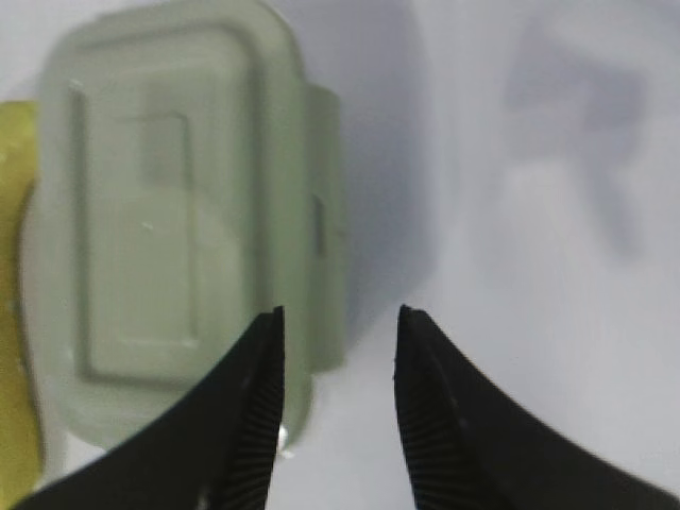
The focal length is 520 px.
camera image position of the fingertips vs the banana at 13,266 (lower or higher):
lower
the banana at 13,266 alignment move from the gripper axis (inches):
6 left / 2 down
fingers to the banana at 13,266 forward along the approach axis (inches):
5
